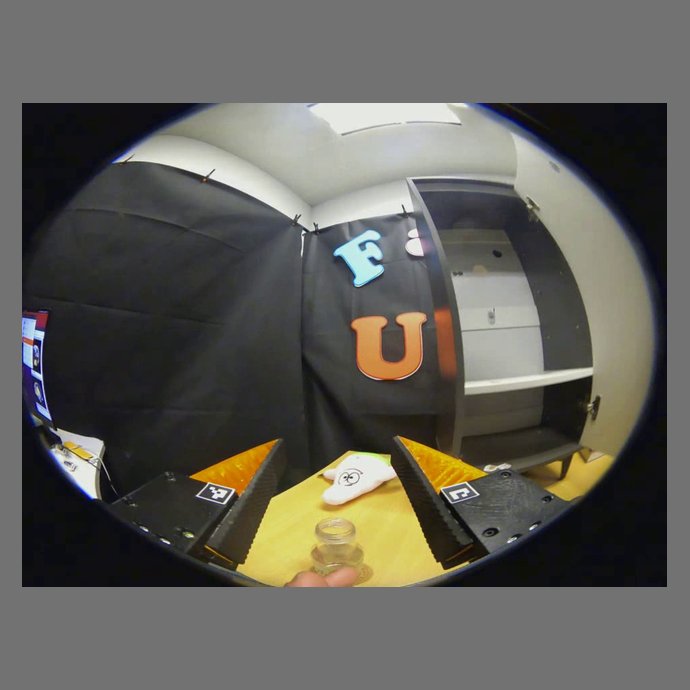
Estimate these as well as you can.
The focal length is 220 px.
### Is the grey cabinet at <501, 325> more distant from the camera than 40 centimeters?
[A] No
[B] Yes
B

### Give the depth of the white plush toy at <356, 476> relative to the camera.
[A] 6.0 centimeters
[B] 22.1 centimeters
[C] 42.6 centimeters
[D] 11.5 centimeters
C

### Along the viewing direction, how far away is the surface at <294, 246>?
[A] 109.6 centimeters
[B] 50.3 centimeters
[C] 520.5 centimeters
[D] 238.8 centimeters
A

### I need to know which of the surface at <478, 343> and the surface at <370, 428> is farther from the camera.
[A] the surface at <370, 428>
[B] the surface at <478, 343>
A

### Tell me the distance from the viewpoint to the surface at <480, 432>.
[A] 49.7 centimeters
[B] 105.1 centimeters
A

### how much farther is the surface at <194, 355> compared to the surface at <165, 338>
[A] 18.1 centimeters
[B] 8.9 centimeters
B

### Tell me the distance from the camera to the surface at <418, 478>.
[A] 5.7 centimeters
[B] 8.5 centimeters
B

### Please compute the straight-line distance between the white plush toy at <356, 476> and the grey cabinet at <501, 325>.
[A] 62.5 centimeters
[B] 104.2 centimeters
A

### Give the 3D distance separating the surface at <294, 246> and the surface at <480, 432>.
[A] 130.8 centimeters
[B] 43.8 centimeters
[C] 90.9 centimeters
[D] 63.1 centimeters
A

